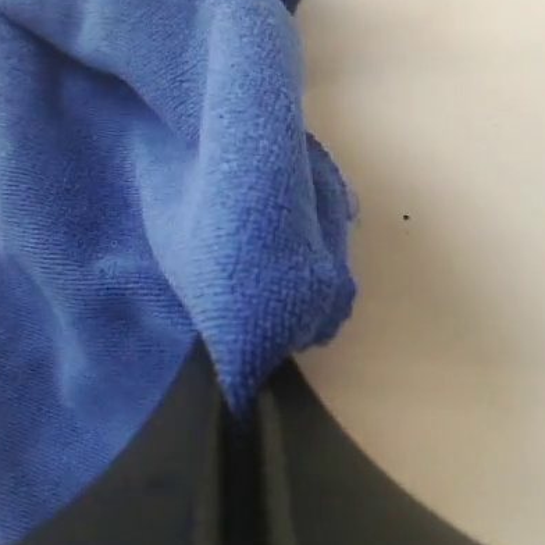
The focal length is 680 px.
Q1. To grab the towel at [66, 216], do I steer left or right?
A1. left

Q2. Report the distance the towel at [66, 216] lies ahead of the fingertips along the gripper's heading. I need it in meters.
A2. 0.061 m

